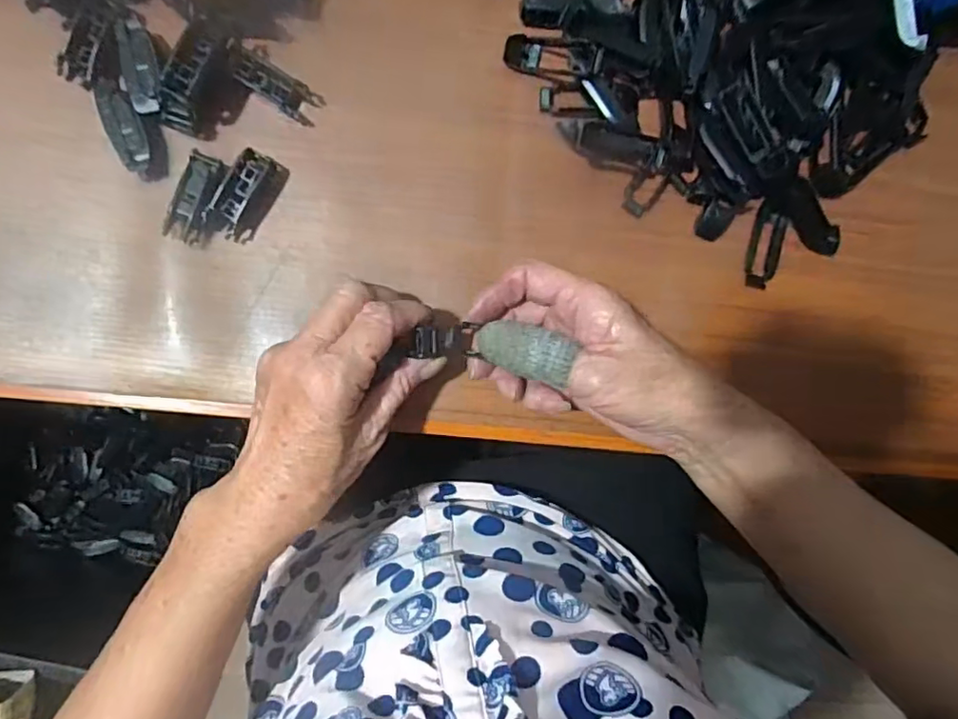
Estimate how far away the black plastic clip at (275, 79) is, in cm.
32.5
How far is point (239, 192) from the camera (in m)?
0.321
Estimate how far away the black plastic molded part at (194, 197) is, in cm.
32.4
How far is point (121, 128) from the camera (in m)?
0.311
